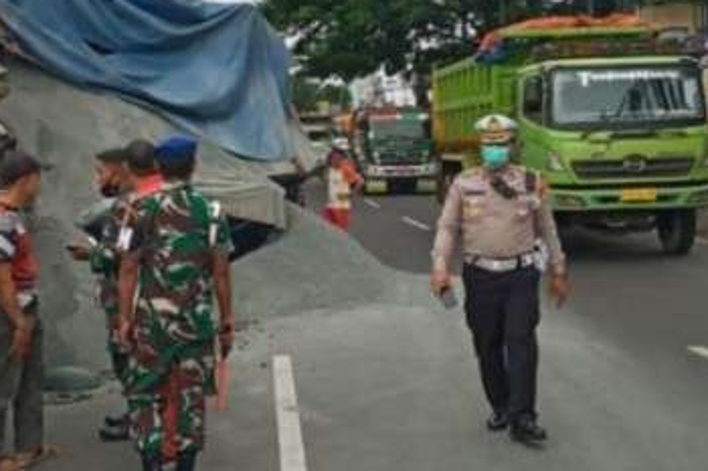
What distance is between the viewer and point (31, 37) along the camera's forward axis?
450 inches

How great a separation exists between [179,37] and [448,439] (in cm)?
738

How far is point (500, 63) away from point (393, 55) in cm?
2237

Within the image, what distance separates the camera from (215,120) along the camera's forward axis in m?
13.2

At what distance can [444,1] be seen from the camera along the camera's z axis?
40.2 metres

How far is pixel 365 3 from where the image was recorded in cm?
4003

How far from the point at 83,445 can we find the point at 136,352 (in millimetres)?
1543

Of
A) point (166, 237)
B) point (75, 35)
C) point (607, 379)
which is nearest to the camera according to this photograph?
point (166, 237)

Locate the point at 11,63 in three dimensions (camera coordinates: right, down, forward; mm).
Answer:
(-2933, -1472, 11560)

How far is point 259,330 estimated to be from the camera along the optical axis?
434 inches

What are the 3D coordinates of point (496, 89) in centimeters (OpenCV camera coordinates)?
(200, -204, 1925)

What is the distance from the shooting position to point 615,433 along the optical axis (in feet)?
23.9

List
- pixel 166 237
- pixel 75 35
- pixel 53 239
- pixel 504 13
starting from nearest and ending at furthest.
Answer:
pixel 166 237, pixel 53 239, pixel 75 35, pixel 504 13

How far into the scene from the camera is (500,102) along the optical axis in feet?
62.5

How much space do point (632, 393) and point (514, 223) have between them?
1778mm

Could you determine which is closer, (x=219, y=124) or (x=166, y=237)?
(x=166, y=237)

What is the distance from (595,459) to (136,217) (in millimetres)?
2533

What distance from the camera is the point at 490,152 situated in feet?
23.9

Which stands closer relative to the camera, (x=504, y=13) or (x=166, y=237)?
(x=166, y=237)

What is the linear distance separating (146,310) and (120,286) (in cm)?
26

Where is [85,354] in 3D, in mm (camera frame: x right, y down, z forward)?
(-1911, 851, 9617)

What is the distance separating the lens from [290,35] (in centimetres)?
4282

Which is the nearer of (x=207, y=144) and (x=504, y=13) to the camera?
(x=207, y=144)
